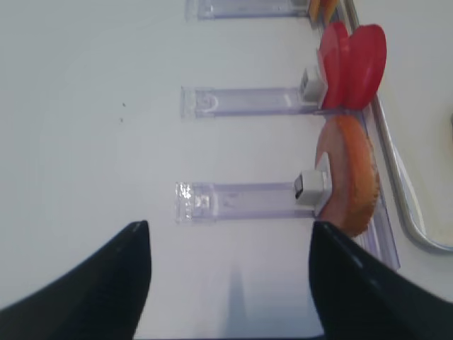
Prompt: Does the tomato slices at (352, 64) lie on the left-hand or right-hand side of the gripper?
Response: Pretty sure it's right.

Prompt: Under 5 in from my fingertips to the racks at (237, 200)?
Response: no

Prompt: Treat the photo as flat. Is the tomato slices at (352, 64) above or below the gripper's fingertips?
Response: In the photo, the tomato slices at (352, 64) is above the gripper's fingertips.

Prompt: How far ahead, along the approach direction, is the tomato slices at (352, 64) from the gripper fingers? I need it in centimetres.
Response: Looks like 20.9 cm.

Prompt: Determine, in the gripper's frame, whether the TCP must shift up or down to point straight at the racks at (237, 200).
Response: It's down in the gripper's frame.

